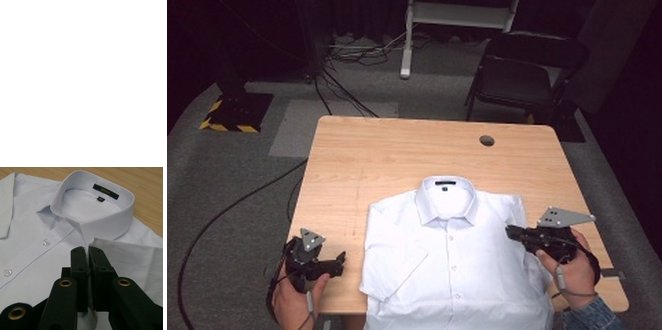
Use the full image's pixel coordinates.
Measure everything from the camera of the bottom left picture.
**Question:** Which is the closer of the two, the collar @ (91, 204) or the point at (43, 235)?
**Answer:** point at (43, 235)

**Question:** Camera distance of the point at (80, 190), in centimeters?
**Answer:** 31.7

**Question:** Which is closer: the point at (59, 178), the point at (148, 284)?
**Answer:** point at (148, 284)

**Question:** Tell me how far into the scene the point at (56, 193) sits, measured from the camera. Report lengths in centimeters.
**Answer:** 25.8

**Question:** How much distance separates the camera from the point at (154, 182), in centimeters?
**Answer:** 34.7

